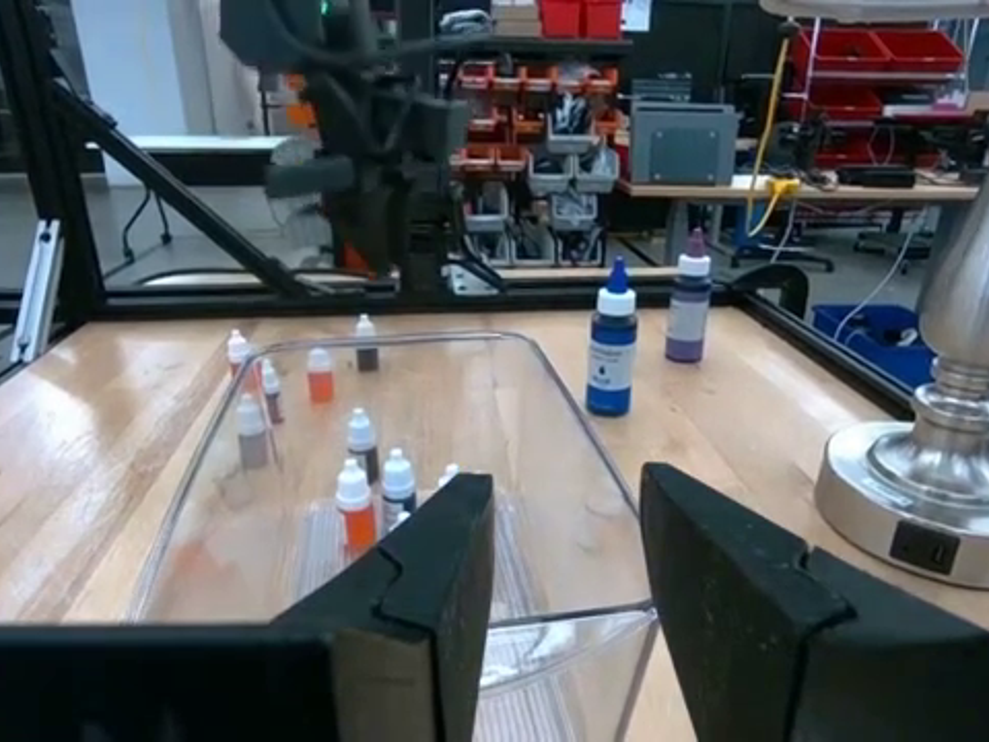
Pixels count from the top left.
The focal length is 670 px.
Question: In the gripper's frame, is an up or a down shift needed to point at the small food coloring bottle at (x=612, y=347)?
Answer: down

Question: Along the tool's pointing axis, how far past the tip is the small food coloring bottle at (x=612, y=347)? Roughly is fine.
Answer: 37 cm

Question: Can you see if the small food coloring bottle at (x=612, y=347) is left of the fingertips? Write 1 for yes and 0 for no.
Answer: 0

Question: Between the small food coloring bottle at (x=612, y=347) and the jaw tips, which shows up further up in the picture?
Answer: the small food coloring bottle at (x=612, y=347)

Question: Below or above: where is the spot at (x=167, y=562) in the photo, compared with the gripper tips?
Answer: below

